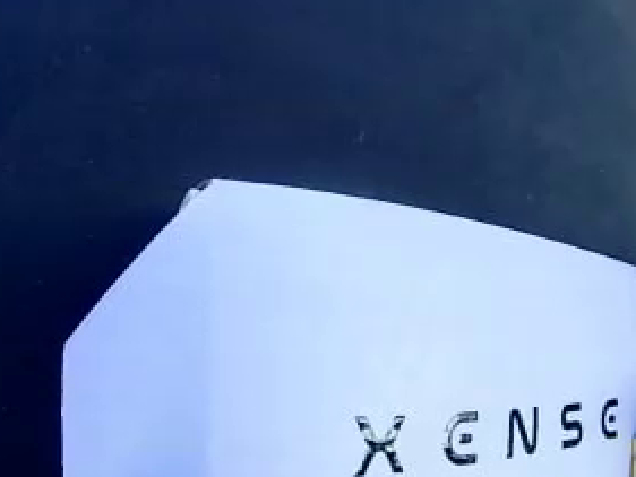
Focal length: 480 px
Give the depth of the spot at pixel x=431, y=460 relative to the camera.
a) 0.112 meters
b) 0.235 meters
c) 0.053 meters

a) 0.112 meters

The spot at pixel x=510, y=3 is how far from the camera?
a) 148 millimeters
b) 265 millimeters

b) 265 millimeters

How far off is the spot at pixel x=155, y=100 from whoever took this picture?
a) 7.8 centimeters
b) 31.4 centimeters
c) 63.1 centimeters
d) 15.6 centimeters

d) 15.6 centimeters

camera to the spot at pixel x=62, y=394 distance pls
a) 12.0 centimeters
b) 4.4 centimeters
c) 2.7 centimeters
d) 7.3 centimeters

a) 12.0 centimeters

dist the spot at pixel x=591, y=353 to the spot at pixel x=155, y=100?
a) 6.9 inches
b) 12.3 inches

a) 6.9 inches

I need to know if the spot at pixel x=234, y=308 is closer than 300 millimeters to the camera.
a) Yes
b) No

a) Yes

